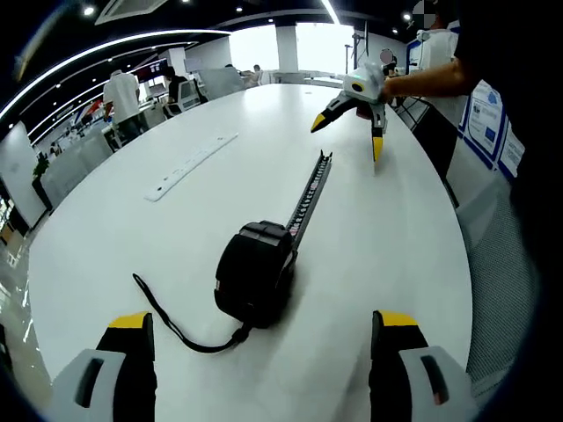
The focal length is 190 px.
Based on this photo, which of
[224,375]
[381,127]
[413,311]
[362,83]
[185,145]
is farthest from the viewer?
[185,145]

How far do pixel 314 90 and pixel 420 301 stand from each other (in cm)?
145.6

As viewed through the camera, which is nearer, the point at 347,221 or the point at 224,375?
the point at 224,375

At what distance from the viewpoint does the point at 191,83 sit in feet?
7.443

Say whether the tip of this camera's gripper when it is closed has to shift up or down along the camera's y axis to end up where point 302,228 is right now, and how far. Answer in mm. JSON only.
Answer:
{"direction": "up", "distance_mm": 52}

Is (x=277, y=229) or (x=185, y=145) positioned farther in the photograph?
(x=185, y=145)

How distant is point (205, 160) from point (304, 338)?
394mm

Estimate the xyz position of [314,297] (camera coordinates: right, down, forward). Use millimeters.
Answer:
(46, 78, 182)

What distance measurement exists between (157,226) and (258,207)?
6.64 inches

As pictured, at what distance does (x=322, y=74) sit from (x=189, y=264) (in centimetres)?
559.5

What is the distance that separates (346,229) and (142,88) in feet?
16.678

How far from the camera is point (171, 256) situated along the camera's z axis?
225mm

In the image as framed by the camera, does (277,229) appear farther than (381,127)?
No

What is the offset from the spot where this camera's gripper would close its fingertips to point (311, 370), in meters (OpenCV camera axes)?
(0.034, 0.078, 0.015)

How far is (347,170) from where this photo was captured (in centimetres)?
33.9

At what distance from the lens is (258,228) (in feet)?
0.471

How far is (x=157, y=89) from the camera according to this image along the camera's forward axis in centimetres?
278.5

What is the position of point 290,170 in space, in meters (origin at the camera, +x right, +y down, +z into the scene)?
(0.037, -0.100, 0.341)

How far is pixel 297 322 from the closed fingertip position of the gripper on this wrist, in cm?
6.8

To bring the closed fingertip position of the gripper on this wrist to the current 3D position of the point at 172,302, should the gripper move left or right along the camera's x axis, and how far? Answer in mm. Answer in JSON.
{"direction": "left", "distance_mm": 117}

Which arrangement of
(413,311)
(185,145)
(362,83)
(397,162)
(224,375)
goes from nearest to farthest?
(224,375)
(413,311)
(362,83)
(397,162)
(185,145)

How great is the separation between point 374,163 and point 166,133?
2.439 ft

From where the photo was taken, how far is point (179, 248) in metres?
0.233

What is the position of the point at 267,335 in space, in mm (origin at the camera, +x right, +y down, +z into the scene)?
(-3, 109, 158)

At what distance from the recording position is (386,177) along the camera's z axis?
32.4cm

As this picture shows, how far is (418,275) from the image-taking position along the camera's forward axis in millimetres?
180

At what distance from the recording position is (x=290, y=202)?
0.923ft
